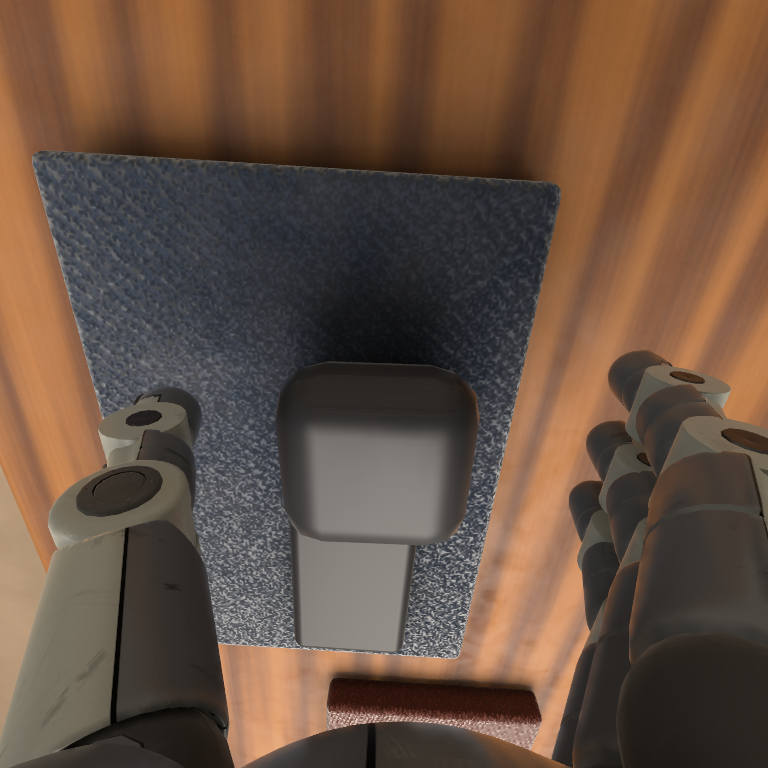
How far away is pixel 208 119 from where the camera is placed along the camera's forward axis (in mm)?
188

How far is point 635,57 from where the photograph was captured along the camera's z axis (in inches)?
6.85

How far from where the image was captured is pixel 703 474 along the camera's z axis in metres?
0.069

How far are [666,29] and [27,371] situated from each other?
39.6 cm

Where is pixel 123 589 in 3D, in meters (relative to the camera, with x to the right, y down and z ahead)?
(-0.047, 0.037, 0.069)

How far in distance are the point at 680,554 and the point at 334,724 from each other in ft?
1.405

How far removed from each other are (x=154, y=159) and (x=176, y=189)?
0.59 inches

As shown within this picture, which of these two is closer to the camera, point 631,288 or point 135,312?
point 135,312

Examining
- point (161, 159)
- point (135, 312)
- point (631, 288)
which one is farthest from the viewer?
point (631, 288)

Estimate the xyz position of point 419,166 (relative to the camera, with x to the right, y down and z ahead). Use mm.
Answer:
(18, -111, 194)

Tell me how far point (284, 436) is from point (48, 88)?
20.8 centimetres

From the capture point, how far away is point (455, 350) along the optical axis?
0.648ft

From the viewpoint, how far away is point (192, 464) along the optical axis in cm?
12.3

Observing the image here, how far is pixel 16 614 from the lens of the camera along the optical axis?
156.8cm

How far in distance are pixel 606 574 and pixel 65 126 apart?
1.013ft

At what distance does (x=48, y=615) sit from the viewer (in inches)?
2.65

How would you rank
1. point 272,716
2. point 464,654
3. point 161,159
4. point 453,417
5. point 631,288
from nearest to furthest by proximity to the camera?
point 453,417 → point 161,159 → point 631,288 → point 464,654 → point 272,716

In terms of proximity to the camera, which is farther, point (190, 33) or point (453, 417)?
point (190, 33)

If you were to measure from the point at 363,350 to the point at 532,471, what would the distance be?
0.512 ft

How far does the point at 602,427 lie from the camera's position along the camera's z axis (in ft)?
0.500

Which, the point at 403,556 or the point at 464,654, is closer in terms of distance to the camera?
the point at 403,556

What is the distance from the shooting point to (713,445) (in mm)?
76

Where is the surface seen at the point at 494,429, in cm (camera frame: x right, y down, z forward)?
(6.3, 2.6, 21.6)
